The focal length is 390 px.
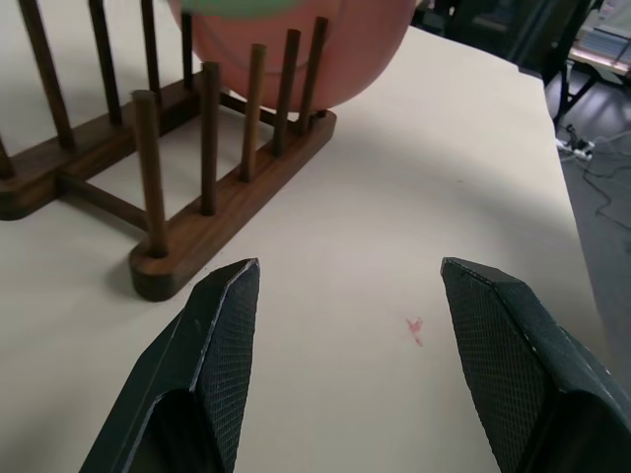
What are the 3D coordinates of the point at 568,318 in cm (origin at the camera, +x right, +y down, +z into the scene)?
(15.0, 4.8, 23.0)

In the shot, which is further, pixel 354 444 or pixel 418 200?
pixel 418 200

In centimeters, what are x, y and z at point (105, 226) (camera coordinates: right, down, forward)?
(-11.5, -0.7, 21.1)

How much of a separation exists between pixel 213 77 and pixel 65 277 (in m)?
0.117

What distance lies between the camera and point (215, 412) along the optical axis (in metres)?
0.065

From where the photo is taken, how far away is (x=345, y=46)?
243 millimetres

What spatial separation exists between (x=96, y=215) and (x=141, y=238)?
32mm

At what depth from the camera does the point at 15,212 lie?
201 millimetres

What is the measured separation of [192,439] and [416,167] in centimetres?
29.4

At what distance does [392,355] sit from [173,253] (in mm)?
116

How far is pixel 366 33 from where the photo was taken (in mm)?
234

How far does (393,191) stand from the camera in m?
0.289

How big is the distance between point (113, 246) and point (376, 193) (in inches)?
6.84

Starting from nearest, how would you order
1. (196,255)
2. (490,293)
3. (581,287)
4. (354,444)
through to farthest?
(490,293)
(354,444)
(196,255)
(581,287)

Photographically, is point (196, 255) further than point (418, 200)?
No

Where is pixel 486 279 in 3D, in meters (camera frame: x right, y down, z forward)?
(0.035, 0.008, 0.079)

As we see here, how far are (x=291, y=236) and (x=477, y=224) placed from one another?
0.140 m

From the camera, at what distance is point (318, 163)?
0.979 feet

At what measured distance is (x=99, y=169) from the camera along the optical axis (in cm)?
23.7

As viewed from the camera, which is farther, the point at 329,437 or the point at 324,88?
the point at 324,88

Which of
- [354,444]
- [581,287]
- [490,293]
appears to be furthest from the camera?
[581,287]

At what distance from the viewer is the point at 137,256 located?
17.9cm

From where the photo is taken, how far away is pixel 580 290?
0.251 metres
